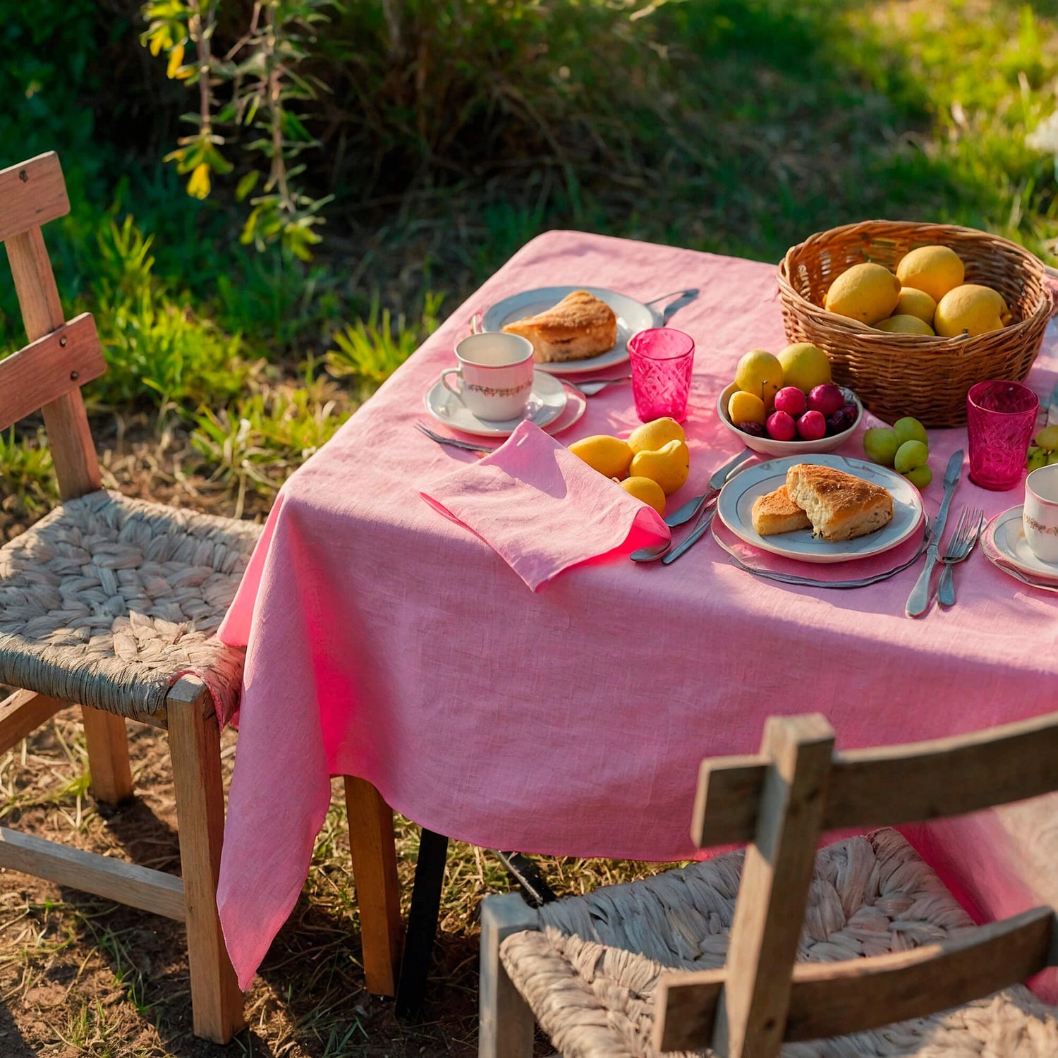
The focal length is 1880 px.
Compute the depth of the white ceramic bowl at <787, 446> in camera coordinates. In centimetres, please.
That's 213.6 cm.
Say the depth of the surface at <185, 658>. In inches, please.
About 90.2 in from the camera.
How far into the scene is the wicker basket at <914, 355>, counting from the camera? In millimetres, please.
About 2131 mm from the camera.
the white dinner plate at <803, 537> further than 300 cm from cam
no
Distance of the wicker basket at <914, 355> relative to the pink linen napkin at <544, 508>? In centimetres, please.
Roughly 46.4 cm.
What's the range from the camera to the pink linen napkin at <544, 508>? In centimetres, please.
Roughly 203.9 cm from the viewpoint.
